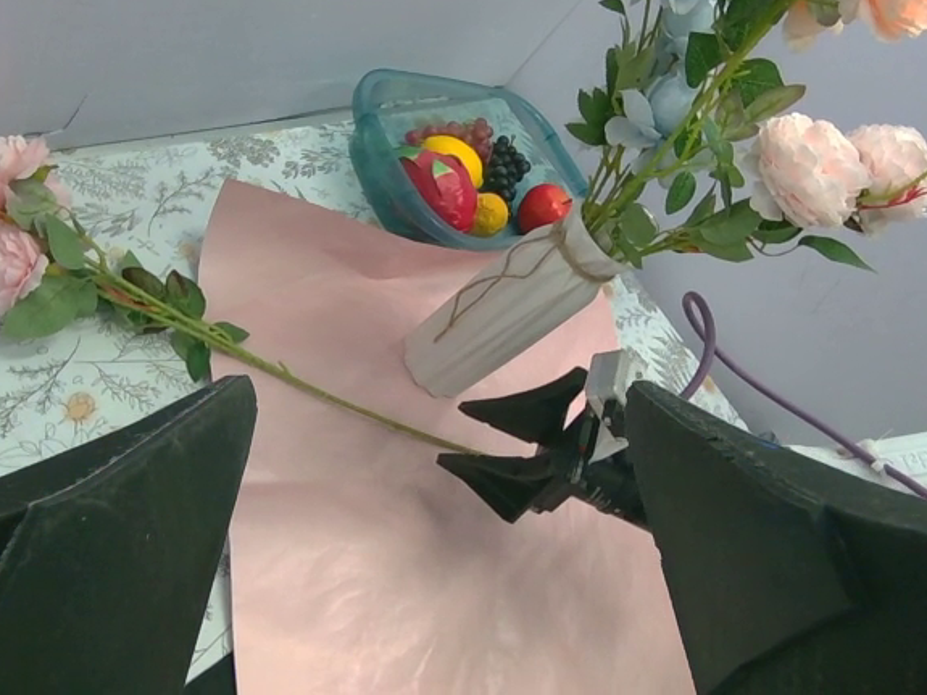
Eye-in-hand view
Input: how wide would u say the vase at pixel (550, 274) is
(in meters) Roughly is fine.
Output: 0.08
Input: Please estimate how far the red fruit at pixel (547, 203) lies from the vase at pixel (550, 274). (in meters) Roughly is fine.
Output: 0.37
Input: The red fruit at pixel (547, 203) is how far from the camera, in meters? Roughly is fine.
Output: 0.85
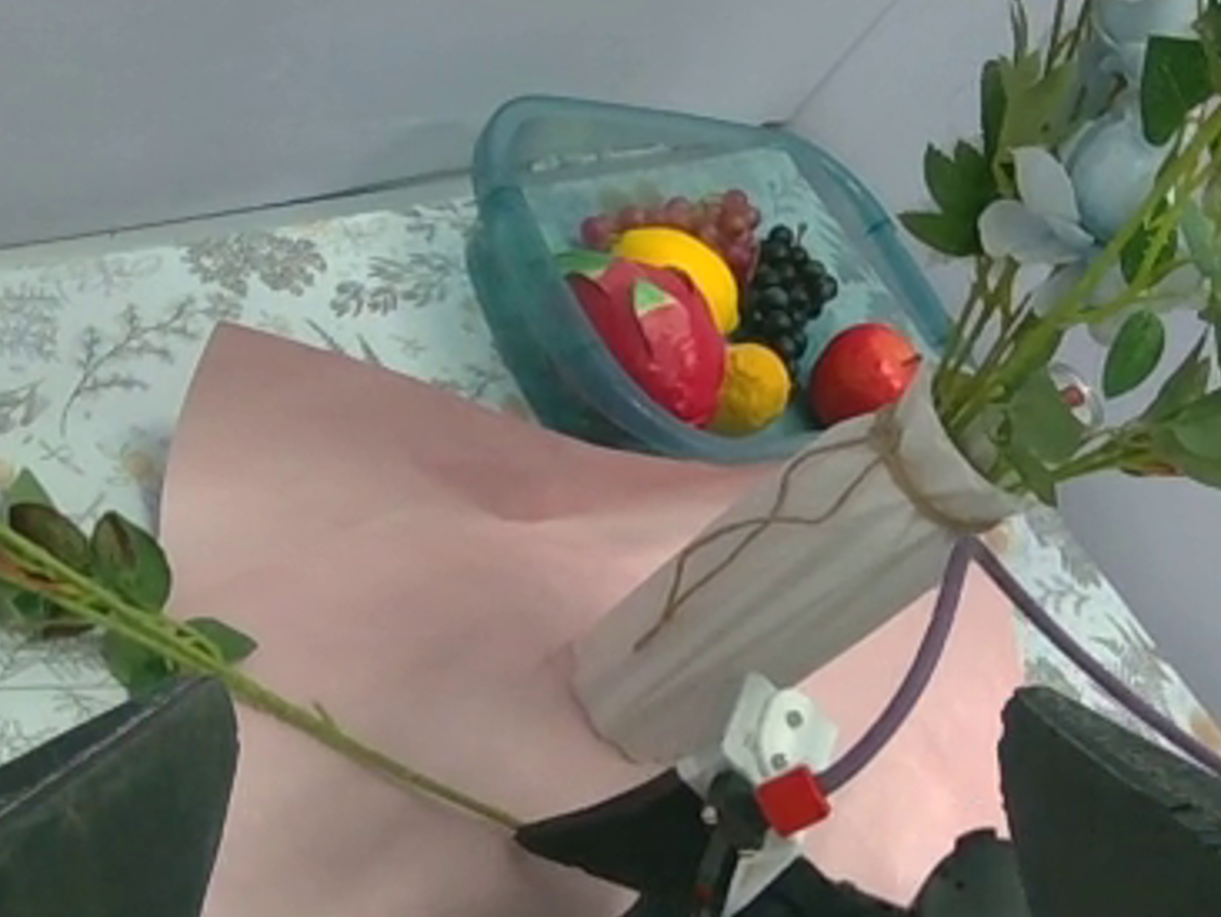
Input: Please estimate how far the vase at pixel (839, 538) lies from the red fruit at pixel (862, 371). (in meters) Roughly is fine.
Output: 0.36
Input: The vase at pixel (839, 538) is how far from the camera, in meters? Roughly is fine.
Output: 0.52
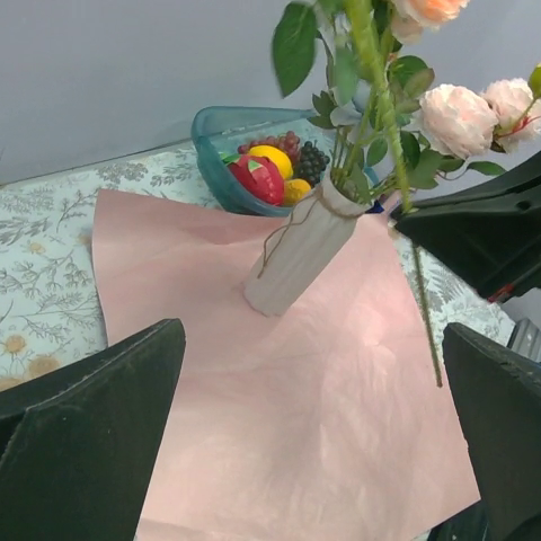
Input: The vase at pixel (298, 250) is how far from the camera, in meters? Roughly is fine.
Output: 0.57
